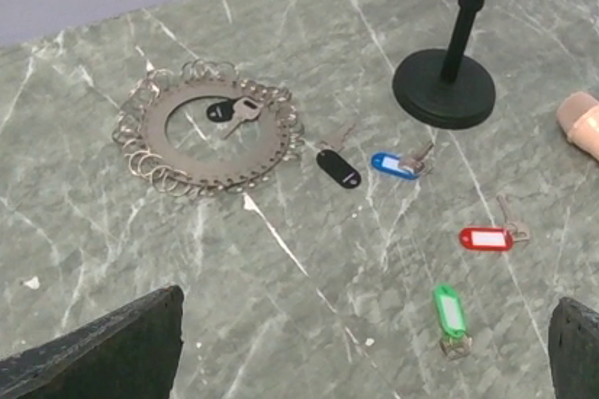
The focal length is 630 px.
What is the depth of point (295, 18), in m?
0.70
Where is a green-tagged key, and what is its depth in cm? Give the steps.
Location: (453, 343)
Edges: (447, 285), (456, 357)
Size in pixels = sqrt((456 - 447)**2 + (357 - 285)**2) = 73 px
Physical size ~ 6.0 cm
Distance = focal length * physical size / size in pixels = 630 * 6.0 / 73 = 51.8 cm
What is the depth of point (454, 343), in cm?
50.0
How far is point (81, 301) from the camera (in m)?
0.47
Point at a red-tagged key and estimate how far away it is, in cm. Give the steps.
Location: (479, 238)
Edges: (460, 239), (512, 239)
Size in pixels = 512 - 460 = 52 px
Physical size ~ 4.8 cm
Distance = focal length * physical size / size in pixels = 630 * 4.8 / 52 = 58.2 cm
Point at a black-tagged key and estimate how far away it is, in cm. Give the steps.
Location: (329, 161)
Edges: (320, 152), (357, 185)
Size in pixels = sqrt((357 - 320)**2 + (185 - 152)**2) = 50 px
Physical size ~ 4.8 cm
Distance = focal length * physical size / size in pixels = 630 * 4.8 / 50 = 60.5 cm
